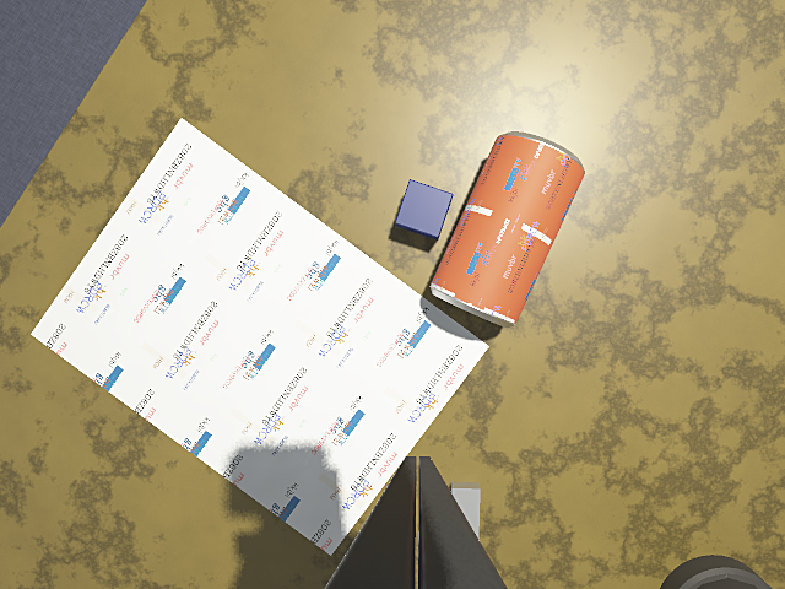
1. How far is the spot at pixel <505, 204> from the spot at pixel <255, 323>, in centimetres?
Approximately 21.4 cm
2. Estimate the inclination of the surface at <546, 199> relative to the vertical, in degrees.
Approximately 68 degrees
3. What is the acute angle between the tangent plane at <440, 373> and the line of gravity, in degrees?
Approximately 90 degrees
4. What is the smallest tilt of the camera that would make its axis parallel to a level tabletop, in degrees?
Approximately 85 degrees
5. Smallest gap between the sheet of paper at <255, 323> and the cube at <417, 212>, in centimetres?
Approximately 3.2 cm
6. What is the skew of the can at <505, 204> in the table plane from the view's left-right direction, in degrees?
Approximately 66 degrees
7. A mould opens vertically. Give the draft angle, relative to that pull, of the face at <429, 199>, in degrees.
Approximately 90 degrees
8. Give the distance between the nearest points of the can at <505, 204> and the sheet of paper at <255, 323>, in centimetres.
Approximately 1.3 cm
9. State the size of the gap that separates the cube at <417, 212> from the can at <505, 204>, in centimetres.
Approximately 0.8 cm
